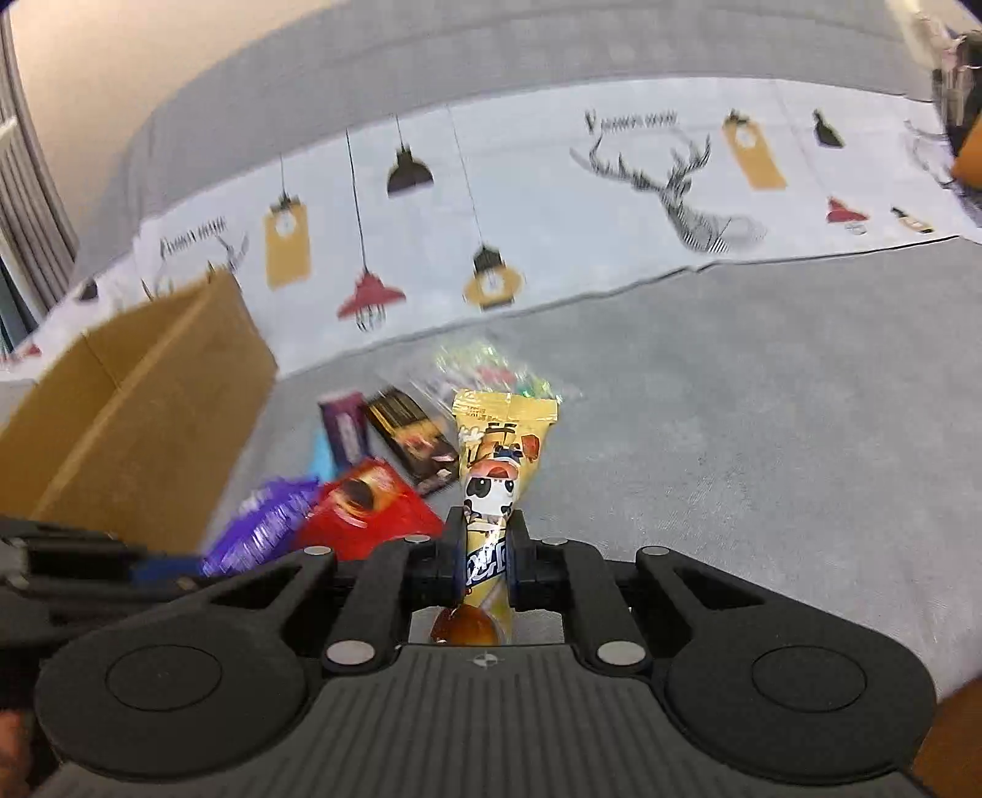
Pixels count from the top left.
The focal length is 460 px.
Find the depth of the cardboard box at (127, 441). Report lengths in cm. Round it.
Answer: Its depth is about 24 centimeters.
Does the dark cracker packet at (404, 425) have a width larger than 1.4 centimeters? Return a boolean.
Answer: True
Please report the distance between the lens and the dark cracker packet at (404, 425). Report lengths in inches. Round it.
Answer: 13 inches.
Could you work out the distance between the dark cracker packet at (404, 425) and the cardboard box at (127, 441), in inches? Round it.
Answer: The distance is about 8 inches.
